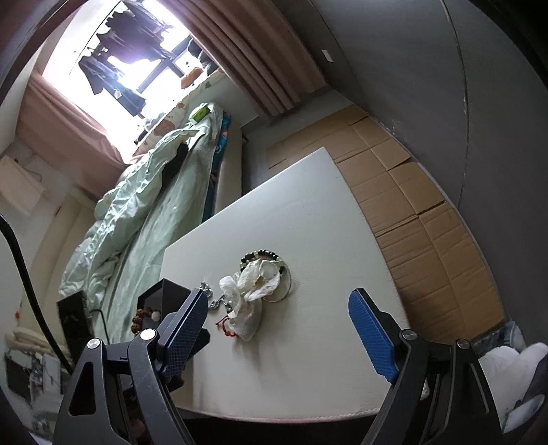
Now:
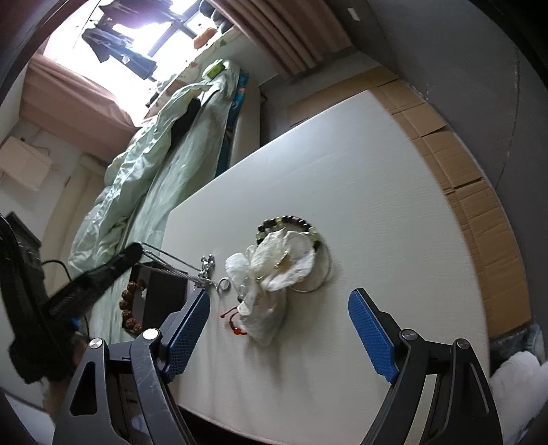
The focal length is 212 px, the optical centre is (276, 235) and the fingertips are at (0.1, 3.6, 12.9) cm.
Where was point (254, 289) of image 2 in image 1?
[239, 301]
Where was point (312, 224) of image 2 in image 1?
[279, 255]
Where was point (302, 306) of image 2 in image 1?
[273, 312]
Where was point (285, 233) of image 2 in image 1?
[260, 262]
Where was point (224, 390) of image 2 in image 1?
[217, 381]
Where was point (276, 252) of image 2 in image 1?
[254, 275]
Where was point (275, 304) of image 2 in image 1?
[253, 310]
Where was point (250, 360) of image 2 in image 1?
[236, 355]
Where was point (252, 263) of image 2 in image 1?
[238, 283]
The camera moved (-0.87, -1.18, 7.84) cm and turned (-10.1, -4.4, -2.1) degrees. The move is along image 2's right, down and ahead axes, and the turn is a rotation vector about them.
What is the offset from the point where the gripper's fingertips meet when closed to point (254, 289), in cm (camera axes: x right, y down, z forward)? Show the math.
In image 1: (239, 301)
Lens distortion: small
Corrected for the turn = (239, 301) rotated by (10.1, 4.4, 2.1) degrees = (255, 260)
Shift in y = 260 - 289 = -29 px
Pixels from centre = 260 - 235 = 25 px
Depth = (focal length * move down - pixels from centre * move ahead) / shift = (212 * (-1.18) - 25 * 7.84) / (-29) = (-250.16 - 196) / (-29) = -446.16 / (-29) = 15.4 cm
Right of the camera = (x - centre x) * depth / focal length = (254 - 276) * 15.4 / 212 = -1.6 cm
Down from the camera = (y - centre y) * depth / focal length = (289 - 235) * 15.4 / 212 = 3.9 cm
Offset = (right, down, depth) - fingertips = (-1.6, 3.9, 15.4) - (0.1, 3.6, 12.9) = (-1.7, 0.3, 2.5) cm
Would closing now pinch that exact spot? no
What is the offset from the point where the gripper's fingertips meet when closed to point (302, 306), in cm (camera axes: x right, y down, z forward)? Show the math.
In image 1: (273, 312)
Lens distortion: small
Corrected for the turn = (273, 312) rotated by (10.1, 4.4, 2.1) degrees = (287, 272)
Shift in y = 272 - 306 = -34 px
Pixels from centre = 272 - 235 = 37 px
Depth = (focal length * move down - pixels from centre * move ahead) / shift = (212 * (-1.18) - 37 * 7.84) / (-34) = (-250.16 - 290.08) / (-34) = -540.24 / (-34) = 15.9 cm
Right of the camera: about 2.0 cm
Down from the camera: about 5.5 cm
Offset = (right, down, depth) - fingertips = (2.0, 5.5, 15.9) - (0.1, 3.6, 12.9) = (1.9, 1.9, 3.0) cm
Would closing now pinch that exact spot? no
